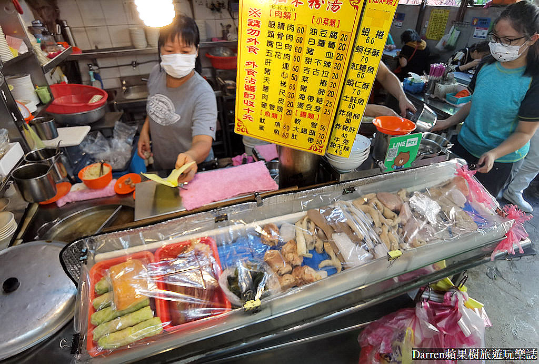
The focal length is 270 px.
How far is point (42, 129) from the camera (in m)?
2.896
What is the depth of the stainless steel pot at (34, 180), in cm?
205.5
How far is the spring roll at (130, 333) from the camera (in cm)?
114.1
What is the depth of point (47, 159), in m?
2.291
